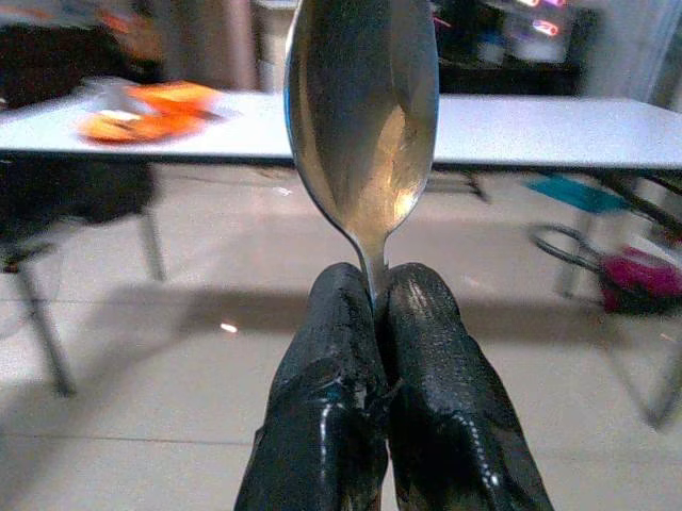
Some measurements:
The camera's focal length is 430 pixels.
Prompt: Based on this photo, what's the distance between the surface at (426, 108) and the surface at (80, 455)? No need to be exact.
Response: A straight line from the surface at (426, 108) to the surface at (80, 455) would be 1129 mm long.

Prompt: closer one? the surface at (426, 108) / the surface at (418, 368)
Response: Between the surface at (426, 108) and the surface at (418, 368), the one closer to the camera is the surface at (418, 368).

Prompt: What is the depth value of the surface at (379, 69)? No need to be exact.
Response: From the lens, the surface at (379, 69) is about 104 mm away.

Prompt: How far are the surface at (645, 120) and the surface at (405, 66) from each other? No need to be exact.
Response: From the surface at (645, 120) to the surface at (405, 66) it is 1143 mm.

